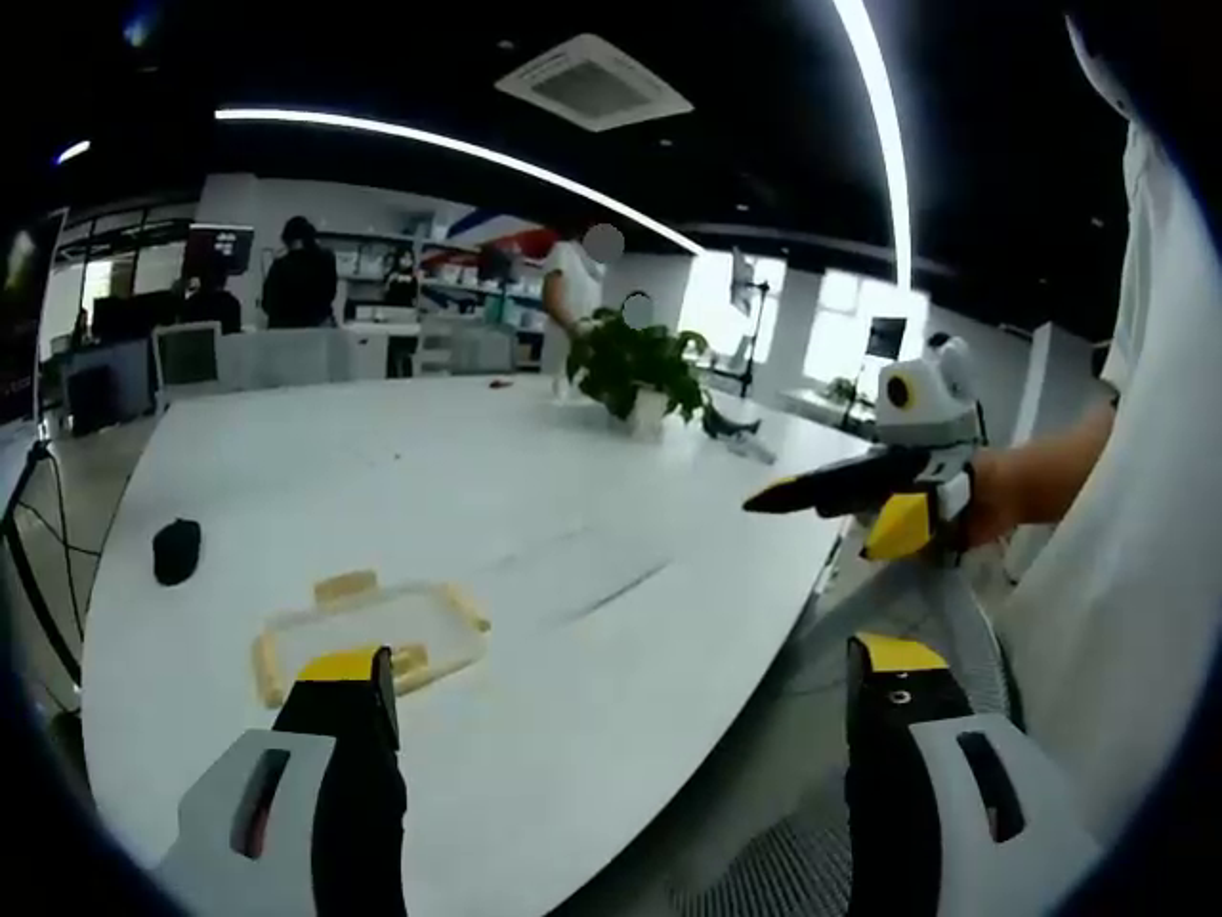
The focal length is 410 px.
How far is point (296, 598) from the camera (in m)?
0.26
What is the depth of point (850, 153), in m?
2.24
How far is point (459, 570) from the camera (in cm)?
37.3
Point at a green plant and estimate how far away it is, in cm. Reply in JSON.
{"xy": [625, 358], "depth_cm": 87.9}
